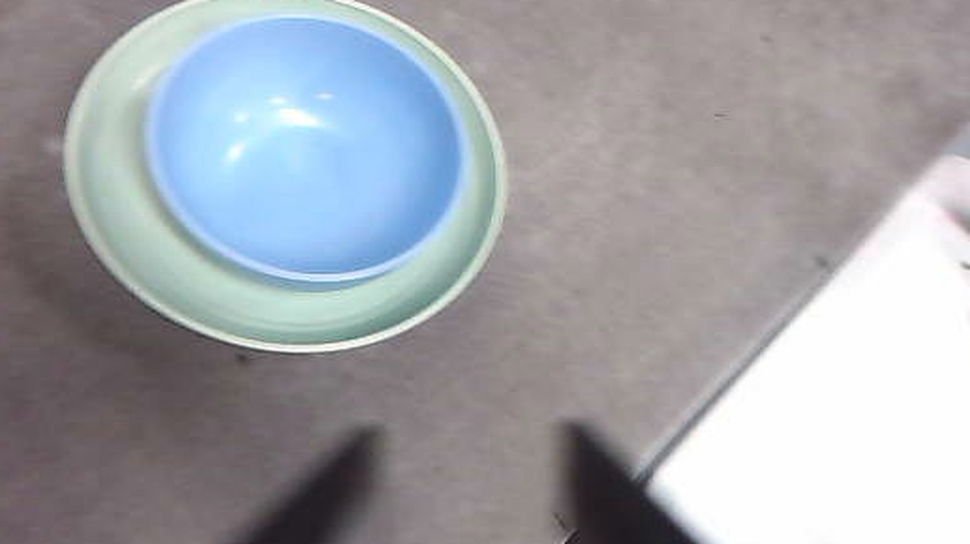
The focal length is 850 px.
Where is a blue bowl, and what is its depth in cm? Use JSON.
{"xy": [304, 143], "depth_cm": 42.5}
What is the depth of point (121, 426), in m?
0.351
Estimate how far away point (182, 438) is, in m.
0.354
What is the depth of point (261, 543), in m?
0.087
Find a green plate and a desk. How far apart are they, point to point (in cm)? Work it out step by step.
Green plate: pixel (111, 196), depth: about 38.1 cm
Desk: pixel (702, 75), depth: about 52.2 cm
Gap across the image: about 31.2 cm
Depth gap = 52.2 - 38.1 = 14.1 cm
Straight-line distance = sqrt(gap across the image^2 + depth gap^2) = sqrt(31.2^2 + 14.1^2) = 34.2 cm
